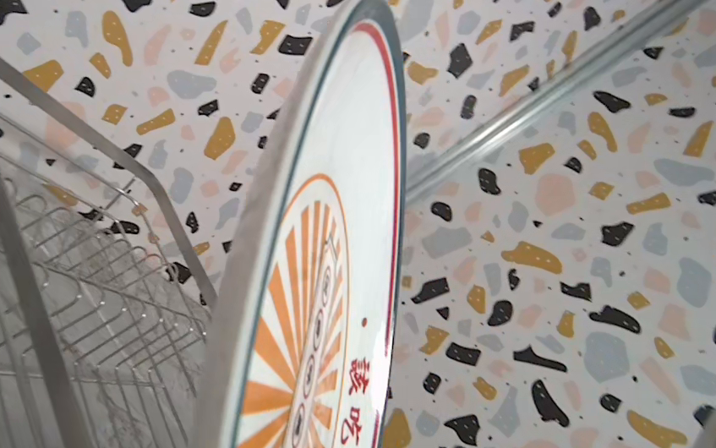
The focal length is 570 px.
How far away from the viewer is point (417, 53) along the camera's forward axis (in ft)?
2.731

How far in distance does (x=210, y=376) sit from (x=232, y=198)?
77.3 cm

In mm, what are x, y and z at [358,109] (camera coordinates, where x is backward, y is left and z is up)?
(-172, 1, 31)

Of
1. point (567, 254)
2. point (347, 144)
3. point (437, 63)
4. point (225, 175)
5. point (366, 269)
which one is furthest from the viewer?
point (567, 254)

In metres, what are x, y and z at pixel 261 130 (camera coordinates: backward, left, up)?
(-0.768, 0.132, 0.118)

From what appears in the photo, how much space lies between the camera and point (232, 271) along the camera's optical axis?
0.076 m

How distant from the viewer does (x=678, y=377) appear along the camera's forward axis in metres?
0.879

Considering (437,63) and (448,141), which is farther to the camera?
(448,141)

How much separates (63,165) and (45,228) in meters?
0.123

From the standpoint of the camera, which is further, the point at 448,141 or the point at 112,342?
the point at 448,141

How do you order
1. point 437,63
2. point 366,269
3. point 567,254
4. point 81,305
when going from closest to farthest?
point 366,269, point 81,305, point 437,63, point 567,254

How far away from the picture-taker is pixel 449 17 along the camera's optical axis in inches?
32.23

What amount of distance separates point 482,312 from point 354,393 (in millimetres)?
753

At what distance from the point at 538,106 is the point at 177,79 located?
62.5cm

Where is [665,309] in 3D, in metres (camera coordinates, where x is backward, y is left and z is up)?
(-0.913, -0.381, -0.103)

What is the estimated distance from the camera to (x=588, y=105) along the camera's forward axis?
3.405 feet

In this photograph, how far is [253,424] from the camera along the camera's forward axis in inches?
5.16

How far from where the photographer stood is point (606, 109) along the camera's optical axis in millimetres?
1028

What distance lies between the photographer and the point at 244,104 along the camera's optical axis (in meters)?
0.720

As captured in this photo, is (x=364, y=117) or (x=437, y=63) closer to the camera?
(x=364, y=117)

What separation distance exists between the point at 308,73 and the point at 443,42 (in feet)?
2.572

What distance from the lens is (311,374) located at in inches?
7.03

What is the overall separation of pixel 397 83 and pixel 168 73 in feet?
1.645
